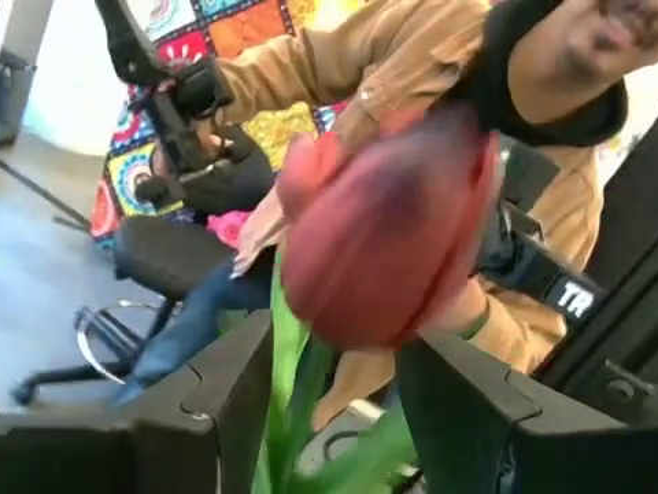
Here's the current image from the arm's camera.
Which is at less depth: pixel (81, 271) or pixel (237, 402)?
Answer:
Pixel (237, 402).
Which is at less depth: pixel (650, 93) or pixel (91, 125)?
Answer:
Pixel (650, 93).
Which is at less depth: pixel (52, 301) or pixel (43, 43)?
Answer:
Pixel (52, 301).
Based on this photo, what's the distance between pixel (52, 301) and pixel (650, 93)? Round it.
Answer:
About 2.3 metres.
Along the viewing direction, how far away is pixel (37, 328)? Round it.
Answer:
About 1.5 metres.
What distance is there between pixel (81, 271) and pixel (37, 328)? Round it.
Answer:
About 0.5 metres.
